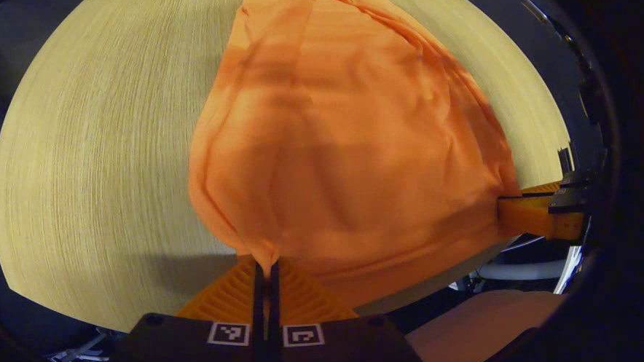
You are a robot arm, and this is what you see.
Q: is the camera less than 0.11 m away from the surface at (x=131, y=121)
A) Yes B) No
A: B
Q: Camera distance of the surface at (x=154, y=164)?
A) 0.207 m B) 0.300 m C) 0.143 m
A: C
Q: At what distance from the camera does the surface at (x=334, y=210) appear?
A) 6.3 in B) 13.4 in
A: A
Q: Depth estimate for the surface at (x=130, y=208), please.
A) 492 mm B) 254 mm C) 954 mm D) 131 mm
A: D
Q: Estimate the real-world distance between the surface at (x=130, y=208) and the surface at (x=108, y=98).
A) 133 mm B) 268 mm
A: A
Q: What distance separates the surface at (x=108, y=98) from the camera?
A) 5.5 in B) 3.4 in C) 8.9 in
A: A
